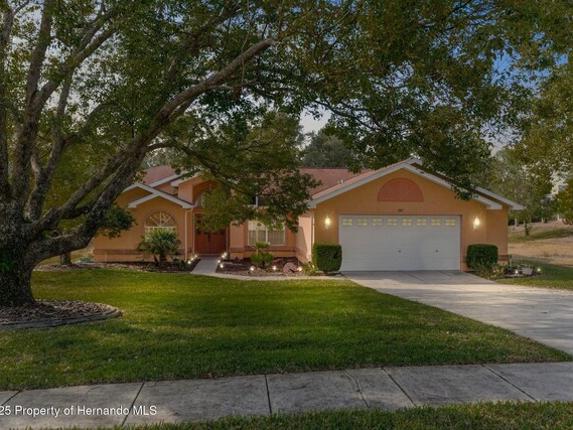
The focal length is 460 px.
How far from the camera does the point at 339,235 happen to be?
726 inches

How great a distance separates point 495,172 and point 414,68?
3219cm

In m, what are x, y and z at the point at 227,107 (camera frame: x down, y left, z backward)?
(-2.18, 1.20, -9.41)

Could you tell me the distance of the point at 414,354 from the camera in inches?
247

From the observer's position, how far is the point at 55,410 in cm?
464

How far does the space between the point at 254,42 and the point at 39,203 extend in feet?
19.3

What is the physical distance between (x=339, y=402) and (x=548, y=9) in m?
5.81

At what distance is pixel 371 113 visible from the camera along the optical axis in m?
7.63

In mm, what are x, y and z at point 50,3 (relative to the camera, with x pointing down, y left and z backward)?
(-3660, 4076, -8095)

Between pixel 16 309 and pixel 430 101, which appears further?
pixel 16 309

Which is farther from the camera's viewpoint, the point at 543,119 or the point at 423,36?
the point at 543,119

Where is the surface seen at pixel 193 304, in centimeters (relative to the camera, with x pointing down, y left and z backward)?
(208, 215, -1080)

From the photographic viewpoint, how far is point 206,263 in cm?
2147

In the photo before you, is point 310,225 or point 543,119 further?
point 310,225

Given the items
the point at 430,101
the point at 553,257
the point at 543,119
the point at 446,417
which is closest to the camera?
the point at 446,417

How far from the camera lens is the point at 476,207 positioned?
61.4ft

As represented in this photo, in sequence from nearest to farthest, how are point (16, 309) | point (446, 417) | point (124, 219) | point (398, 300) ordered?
point (446, 417), point (16, 309), point (398, 300), point (124, 219)

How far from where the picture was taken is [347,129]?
875 cm

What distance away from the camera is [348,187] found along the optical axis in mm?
17922

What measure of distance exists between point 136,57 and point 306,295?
22.9 feet

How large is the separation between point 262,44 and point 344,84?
1.74m

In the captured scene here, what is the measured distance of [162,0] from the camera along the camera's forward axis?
27.7 ft

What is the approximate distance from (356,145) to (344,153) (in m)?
37.1
